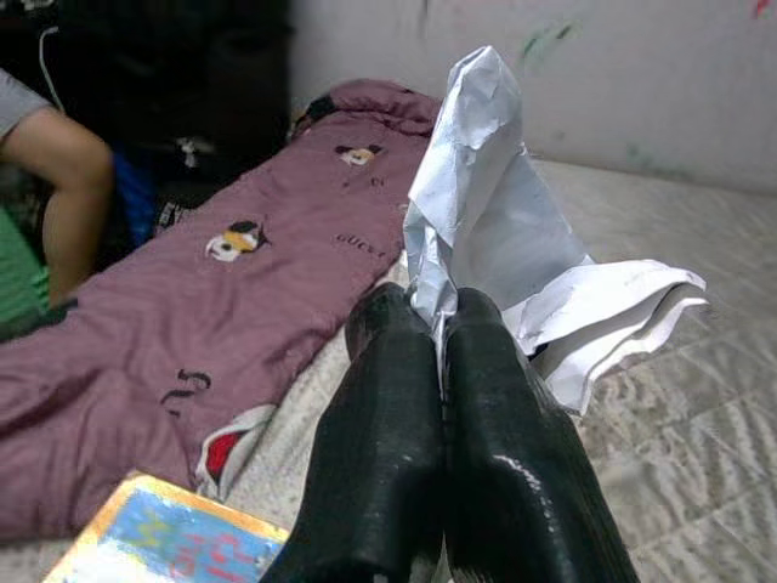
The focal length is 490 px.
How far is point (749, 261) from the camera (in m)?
0.913
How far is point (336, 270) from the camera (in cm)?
79.6
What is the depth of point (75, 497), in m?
0.456
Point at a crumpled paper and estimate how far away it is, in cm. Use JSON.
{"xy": [498, 242], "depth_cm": 13.1}
